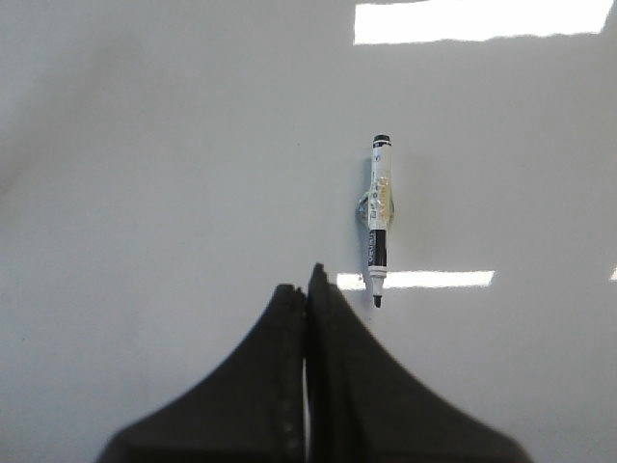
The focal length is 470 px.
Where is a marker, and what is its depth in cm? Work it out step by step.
Location: (380, 195)
Edge pixels: (379, 135), (379, 306)
Size in pixels = 306 - 135 = 171 px
Real size ≈ 13.4 cm
Distance from the camera = focal length · real size / size in pixels = 470 · 13.4 / 171 = 36.8 cm
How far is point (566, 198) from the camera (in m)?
0.394
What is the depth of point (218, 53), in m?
0.420
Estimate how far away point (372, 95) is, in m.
0.414
